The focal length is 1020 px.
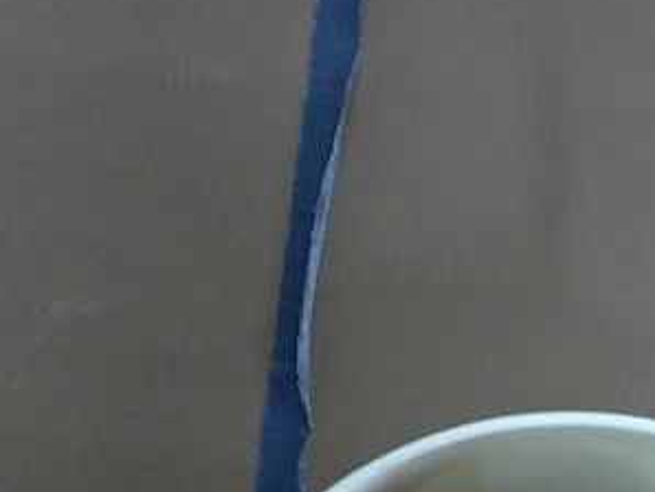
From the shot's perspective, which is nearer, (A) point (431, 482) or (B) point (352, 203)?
(A) point (431, 482)

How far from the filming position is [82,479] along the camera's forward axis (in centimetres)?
21.0

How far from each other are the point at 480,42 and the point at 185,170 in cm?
6.4

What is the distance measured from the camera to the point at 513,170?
0.642 feet

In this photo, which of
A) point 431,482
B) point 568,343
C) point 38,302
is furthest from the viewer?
point 38,302

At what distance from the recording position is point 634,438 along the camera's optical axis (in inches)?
6.15

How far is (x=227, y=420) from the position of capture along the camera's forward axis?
0.671ft

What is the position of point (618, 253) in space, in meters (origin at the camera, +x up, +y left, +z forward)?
(-0.002, -0.056, 0.191)

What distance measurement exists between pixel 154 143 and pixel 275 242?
32 millimetres

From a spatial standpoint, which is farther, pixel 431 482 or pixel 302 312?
pixel 302 312

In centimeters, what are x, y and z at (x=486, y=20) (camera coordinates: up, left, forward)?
(4.4, -3.1, 19.8)

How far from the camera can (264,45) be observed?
8.13 inches

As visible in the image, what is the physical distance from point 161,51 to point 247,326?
0.191 ft

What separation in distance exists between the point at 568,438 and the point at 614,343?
37mm

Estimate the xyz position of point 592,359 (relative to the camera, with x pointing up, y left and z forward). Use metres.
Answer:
(-0.022, -0.050, 0.191)

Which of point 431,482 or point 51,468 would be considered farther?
point 51,468

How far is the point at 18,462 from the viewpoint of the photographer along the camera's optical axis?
0.698ft

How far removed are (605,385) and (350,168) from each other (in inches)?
2.55

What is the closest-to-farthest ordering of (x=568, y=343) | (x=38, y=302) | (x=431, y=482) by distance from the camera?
(x=431, y=482), (x=568, y=343), (x=38, y=302)

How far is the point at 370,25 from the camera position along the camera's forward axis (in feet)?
0.66

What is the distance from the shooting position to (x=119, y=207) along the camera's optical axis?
211 millimetres

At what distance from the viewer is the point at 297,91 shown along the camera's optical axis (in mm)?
205

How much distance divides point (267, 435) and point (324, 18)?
0.08m
